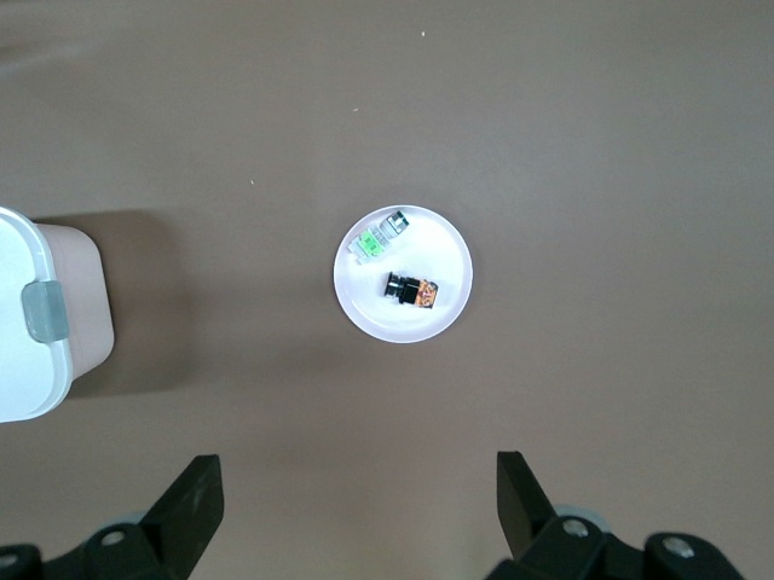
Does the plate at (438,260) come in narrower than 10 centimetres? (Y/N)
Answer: N
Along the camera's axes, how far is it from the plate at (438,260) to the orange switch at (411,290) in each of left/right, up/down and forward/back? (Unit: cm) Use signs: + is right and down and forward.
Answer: -3.7, 4.1, -1.5
